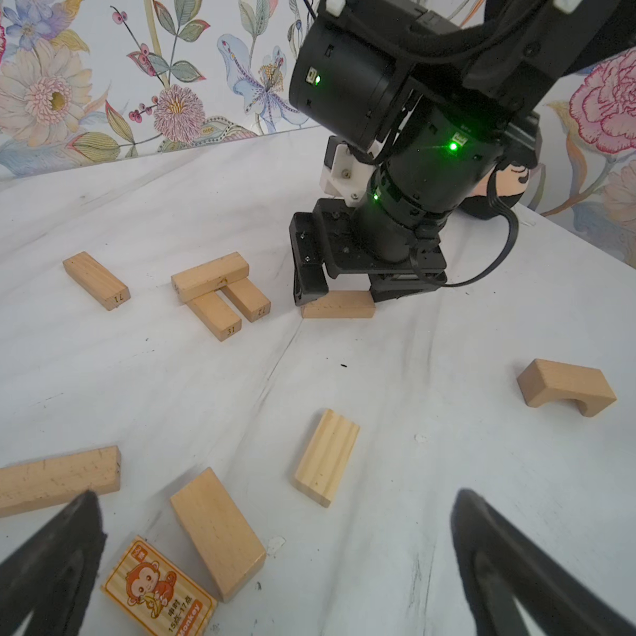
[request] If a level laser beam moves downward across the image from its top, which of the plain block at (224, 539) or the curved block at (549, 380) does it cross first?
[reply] the curved block
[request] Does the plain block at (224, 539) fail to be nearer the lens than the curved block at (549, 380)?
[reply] no
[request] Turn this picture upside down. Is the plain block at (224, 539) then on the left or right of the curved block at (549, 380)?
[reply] right
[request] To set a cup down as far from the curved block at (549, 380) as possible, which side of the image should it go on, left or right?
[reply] left
